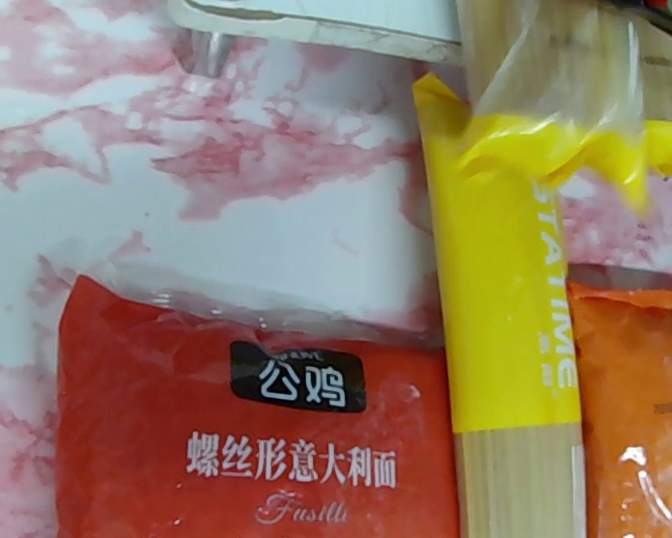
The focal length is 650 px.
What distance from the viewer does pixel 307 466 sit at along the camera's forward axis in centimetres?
20.4

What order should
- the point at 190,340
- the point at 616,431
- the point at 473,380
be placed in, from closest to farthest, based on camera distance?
the point at 190,340 → the point at 473,380 → the point at 616,431

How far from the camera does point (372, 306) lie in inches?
10.94

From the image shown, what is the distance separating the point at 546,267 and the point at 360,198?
0.287ft

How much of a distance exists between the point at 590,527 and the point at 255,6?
0.26 meters

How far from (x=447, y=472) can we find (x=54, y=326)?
0.522 ft

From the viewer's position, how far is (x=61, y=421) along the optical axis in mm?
201

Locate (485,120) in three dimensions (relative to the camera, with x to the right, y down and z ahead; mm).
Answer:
(52, -52, 219)

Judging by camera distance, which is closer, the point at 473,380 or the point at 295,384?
the point at 295,384

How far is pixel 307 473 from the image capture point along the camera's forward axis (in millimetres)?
202

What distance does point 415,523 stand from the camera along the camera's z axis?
219mm

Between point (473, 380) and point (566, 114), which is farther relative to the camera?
point (473, 380)

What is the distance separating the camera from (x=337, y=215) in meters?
0.28

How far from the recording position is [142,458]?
7.50 inches

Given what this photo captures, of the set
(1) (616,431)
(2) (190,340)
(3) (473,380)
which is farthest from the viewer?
(1) (616,431)

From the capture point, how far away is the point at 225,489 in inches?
7.56

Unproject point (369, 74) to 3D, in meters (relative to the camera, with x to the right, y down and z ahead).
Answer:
(0.016, -0.094, 0.307)

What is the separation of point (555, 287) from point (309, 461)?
0.447 feet

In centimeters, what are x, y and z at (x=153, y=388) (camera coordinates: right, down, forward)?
(-5.8, 3.8, 20.0)

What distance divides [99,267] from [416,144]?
15.6 cm

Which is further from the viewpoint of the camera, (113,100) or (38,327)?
(113,100)

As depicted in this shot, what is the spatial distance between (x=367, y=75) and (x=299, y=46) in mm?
36

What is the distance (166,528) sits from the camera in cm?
18.4
